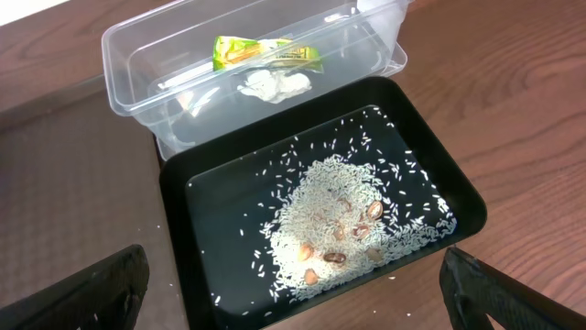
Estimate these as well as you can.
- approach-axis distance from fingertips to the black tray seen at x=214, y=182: 220 mm
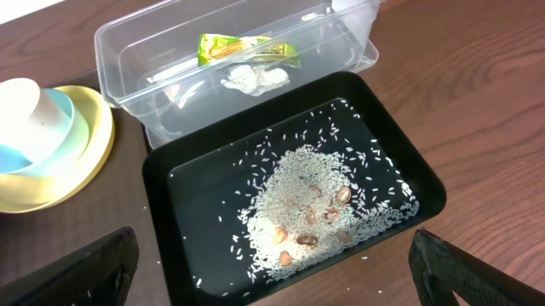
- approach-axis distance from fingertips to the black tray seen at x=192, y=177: 214 mm
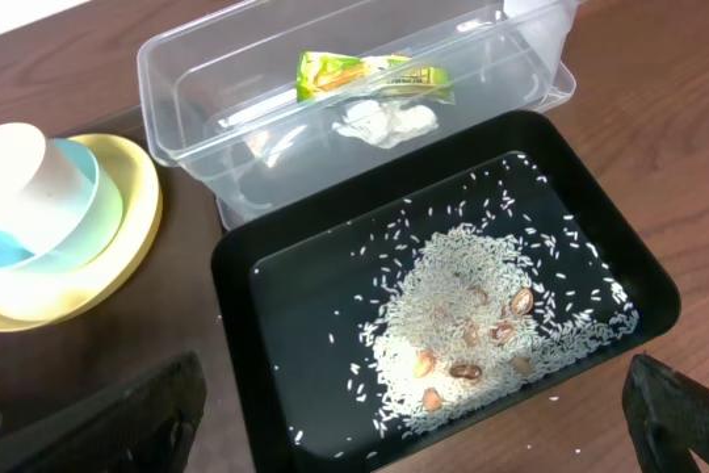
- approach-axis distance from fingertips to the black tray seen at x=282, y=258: 224 mm
